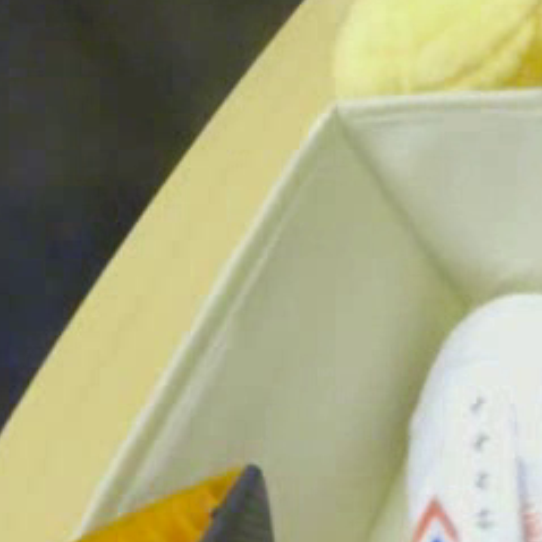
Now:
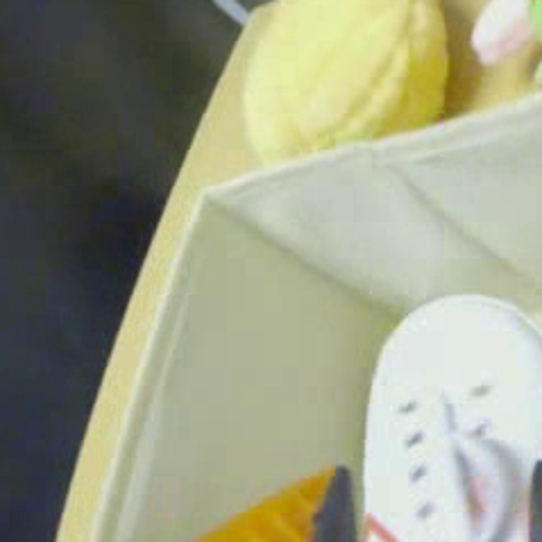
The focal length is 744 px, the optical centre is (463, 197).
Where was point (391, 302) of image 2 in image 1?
[468, 281]
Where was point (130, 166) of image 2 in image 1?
[174, 78]
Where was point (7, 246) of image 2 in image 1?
[23, 133]
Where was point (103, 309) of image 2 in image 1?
[98, 221]
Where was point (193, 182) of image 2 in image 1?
[238, 114]
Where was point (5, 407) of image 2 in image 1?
out of view
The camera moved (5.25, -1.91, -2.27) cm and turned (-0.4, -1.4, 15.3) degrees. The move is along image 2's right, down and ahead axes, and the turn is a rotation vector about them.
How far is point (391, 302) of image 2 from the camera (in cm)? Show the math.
Same point in image 1: (468, 281)
Lens distortion: too large to triangulate
Depth ≈ 34.7 cm
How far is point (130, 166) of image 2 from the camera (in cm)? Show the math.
Same point in image 1: (174, 78)
Lens distortion: too large to triangulate
Depth ≈ 78.3 cm
